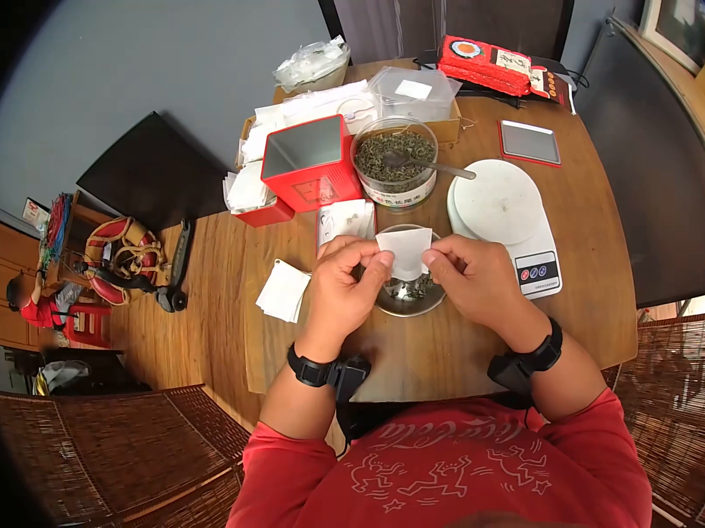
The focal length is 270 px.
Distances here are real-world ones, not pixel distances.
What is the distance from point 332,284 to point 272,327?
0.191 meters

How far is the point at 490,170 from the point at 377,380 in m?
0.351

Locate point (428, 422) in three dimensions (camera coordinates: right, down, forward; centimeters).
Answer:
(12.0, 26.2, 37.8)

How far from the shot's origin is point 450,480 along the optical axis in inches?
8.46

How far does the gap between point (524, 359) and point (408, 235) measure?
0.650ft

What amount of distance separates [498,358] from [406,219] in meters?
0.241

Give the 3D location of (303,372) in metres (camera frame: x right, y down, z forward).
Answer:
(-0.060, 0.129, 0.301)

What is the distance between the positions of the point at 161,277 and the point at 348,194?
164.9 centimetres

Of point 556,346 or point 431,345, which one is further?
point 431,345

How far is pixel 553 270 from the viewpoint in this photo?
315mm

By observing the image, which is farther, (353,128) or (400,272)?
(353,128)

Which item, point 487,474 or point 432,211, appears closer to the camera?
point 487,474

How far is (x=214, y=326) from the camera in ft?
4.181

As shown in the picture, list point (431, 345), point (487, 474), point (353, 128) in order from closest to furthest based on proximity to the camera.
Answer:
point (487, 474) < point (431, 345) < point (353, 128)

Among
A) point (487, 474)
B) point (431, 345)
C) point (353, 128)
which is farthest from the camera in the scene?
point (353, 128)

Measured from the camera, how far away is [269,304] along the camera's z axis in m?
0.405

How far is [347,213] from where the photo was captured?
414mm

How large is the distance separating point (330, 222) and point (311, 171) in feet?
0.351

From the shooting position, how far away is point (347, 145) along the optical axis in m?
0.349

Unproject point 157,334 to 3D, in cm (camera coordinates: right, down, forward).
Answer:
(-123.8, 42.8, 133.2)

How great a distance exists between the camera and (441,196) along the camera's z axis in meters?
0.395

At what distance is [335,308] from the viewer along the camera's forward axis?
0.284m

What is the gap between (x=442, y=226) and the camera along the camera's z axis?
387 mm
